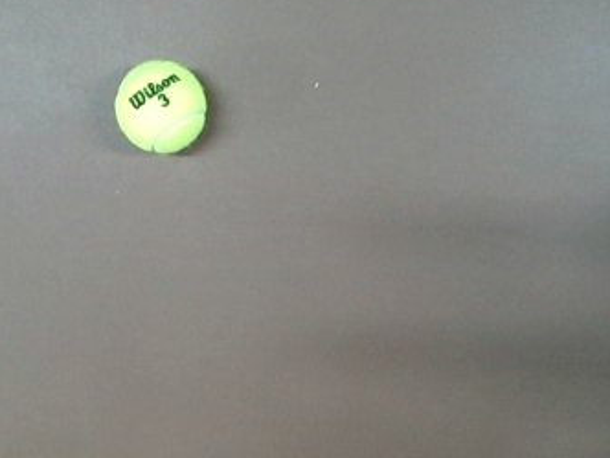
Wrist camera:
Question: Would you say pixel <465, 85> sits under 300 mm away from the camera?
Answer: No

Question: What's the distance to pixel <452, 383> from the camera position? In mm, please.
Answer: About 632 mm

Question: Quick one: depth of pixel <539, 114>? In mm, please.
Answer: About 607 mm

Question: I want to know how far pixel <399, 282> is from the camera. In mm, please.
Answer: About 617 mm

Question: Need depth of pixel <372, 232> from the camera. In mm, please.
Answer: About 610 mm

